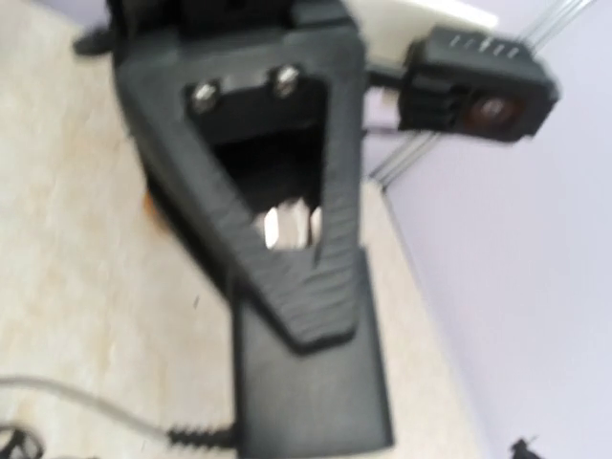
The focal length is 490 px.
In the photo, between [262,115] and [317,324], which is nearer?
[317,324]

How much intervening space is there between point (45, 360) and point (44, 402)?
1.25 inches

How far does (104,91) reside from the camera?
54.6 centimetres

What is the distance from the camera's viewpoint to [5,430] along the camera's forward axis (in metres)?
0.27

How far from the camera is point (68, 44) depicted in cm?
55.0

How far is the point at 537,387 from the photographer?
625 millimetres

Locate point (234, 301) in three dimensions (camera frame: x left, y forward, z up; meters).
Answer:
(0.015, 0.108, -0.016)

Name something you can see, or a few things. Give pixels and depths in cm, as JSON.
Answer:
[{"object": "adapter", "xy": [310, 391], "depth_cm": 9.6}]

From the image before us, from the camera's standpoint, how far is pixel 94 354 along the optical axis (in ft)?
1.14

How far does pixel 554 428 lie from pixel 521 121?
0.58m

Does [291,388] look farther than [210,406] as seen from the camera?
No

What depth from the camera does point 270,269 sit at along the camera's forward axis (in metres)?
0.10

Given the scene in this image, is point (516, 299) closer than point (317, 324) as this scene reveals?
No

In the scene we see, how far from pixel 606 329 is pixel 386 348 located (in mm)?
298

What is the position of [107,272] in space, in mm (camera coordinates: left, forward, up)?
(166, 402, -36)

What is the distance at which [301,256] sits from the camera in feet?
0.35

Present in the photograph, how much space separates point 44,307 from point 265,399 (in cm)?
30.9

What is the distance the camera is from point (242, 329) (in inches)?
4.04
